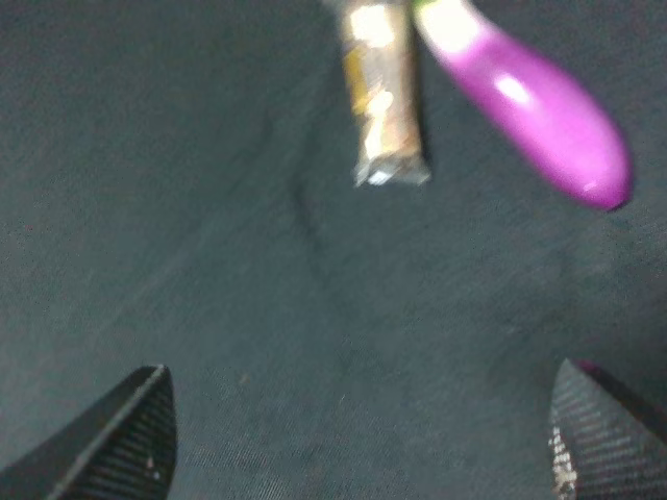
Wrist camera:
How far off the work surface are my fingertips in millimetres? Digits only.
302

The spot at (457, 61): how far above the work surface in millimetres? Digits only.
20

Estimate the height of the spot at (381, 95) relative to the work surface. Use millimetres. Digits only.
23

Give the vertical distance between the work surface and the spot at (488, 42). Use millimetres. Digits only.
27

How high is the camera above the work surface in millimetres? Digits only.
426

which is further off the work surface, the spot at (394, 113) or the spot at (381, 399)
spot at (394, 113)

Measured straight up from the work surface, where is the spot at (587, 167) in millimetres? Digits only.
33

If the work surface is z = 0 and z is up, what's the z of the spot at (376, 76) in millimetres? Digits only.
23

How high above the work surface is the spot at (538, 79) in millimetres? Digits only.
36

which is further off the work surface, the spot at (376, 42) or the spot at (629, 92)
spot at (376, 42)

